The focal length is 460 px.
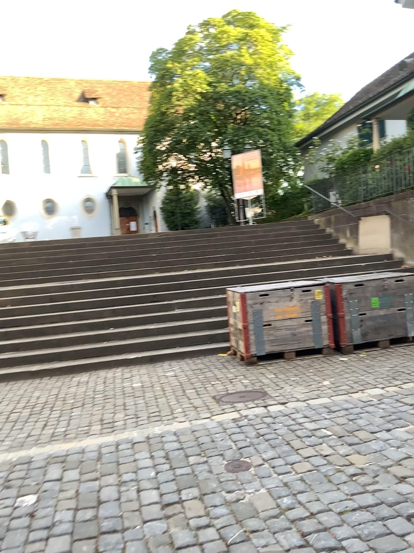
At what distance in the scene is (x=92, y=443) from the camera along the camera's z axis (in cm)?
381

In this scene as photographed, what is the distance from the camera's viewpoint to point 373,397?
13.8 ft

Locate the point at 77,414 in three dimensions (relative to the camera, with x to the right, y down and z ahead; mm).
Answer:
(-1273, 1427, 4543)

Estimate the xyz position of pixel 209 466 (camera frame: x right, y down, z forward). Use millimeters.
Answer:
(21, 1343, 3145)

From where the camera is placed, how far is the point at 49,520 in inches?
103

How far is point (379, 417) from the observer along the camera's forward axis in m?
3.73

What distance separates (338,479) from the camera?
277 centimetres

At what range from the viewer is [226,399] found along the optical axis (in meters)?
4.59

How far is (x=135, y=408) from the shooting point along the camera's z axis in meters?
4.58

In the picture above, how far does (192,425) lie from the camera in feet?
13.1

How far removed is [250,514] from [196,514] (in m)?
0.30

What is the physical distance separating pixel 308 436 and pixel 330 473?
0.62 metres

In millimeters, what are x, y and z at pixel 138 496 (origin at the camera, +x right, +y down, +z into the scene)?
(-418, 1386, 2811)

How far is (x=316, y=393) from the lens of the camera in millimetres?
4512
